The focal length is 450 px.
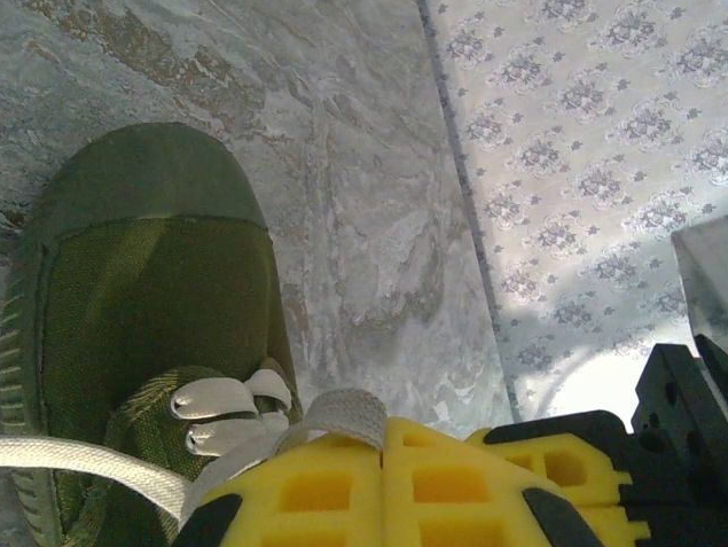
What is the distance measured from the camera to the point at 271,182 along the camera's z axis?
0.260 metres

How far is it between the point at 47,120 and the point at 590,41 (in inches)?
23.99

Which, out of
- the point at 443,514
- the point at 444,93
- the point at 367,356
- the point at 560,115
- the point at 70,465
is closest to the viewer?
the point at 443,514

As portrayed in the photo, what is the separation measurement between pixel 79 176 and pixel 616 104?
0.615m

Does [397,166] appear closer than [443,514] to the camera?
No

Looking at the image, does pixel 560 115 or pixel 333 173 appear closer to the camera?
pixel 333 173

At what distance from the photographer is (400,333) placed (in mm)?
371

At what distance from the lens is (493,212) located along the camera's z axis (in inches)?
26.00

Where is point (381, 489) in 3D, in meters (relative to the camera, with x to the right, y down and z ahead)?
(0.002, 0.031, 0.065)

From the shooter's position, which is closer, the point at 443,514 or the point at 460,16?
the point at 443,514

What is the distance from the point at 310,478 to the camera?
7.2cm

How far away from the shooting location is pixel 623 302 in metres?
0.609

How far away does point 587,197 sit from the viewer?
60.0cm

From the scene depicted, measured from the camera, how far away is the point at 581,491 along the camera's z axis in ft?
0.370

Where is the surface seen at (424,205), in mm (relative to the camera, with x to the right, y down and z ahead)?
(63, -70, 467)

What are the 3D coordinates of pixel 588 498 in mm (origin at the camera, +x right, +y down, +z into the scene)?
(56, 56, 111)

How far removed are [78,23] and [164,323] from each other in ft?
0.415

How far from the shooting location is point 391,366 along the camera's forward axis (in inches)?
13.71

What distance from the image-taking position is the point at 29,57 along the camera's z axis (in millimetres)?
157

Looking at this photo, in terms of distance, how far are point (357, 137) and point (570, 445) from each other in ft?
0.961

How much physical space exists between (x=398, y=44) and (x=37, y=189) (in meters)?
0.416

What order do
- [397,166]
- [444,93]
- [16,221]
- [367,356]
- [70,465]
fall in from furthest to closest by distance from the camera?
[444,93] > [397,166] > [367,356] > [16,221] > [70,465]

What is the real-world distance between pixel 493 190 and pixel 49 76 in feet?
1.900
